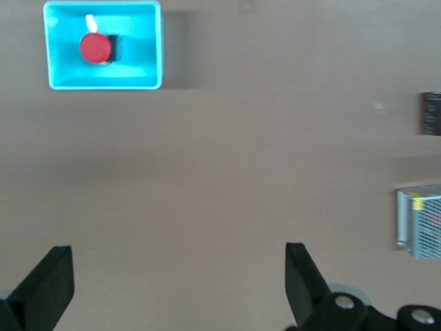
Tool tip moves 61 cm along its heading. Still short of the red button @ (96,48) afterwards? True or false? false
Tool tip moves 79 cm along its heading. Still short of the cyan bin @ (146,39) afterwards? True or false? false
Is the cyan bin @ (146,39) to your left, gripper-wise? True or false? true
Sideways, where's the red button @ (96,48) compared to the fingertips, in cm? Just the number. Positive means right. -12.3
